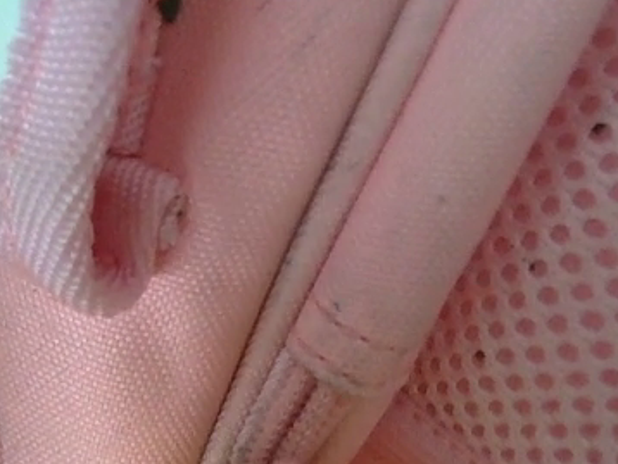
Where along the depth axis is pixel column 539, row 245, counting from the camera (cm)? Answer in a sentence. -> Pixel column 539, row 245 sits about 8.4 cm away.
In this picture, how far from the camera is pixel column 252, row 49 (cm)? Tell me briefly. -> About 7.5 cm.
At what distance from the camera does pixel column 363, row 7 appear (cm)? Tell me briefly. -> 7.3 cm.
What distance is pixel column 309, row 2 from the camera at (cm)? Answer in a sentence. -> I'd estimate 7.3 cm.
